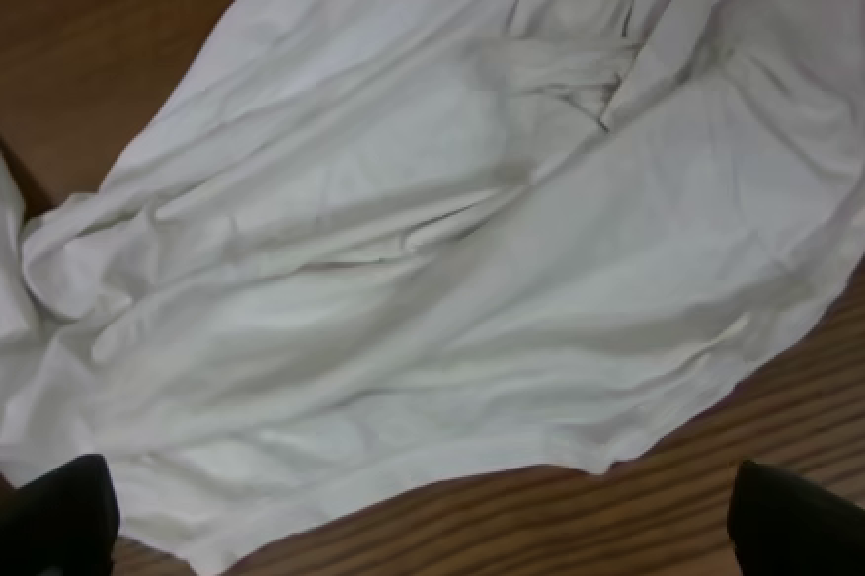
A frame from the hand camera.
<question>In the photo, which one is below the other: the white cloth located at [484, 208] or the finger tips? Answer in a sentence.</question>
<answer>The finger tips appear below the white cloth located at [484, 208] in the photo.</answer>
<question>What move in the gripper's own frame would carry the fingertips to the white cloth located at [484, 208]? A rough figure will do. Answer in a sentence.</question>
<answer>It's 2 centimetres right, 4 centimetres down and 23 centimetres forward in the gripper's frame.</answer>
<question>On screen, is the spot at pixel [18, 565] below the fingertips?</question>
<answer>Yes.</answer>
